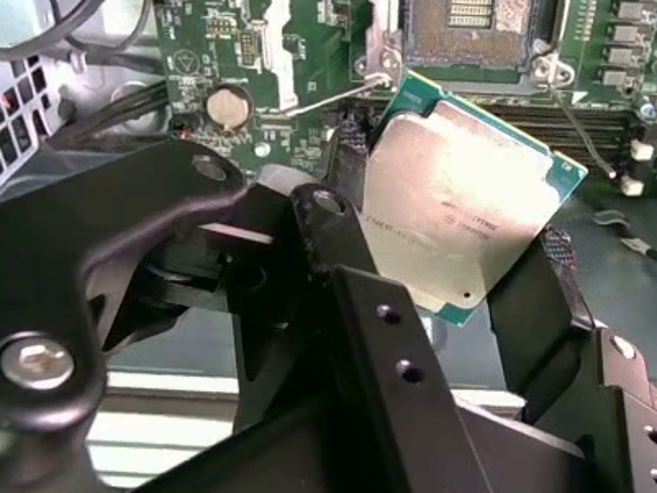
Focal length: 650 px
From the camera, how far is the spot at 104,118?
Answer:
roughly 34.7 cm
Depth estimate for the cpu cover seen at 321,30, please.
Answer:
roughly 29.9 cm
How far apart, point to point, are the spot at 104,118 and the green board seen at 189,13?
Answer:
roughly 7.9 cm
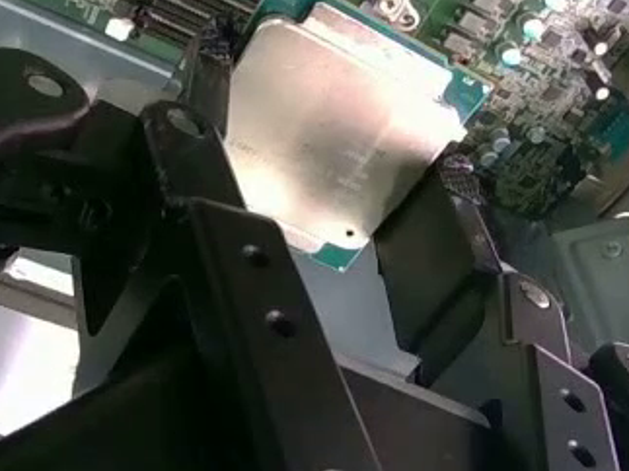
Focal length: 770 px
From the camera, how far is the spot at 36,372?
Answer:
roughly 40.7 cm
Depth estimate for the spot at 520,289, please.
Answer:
roughly 12.3 cm
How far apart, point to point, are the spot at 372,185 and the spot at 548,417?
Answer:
roughly 7.0 cm
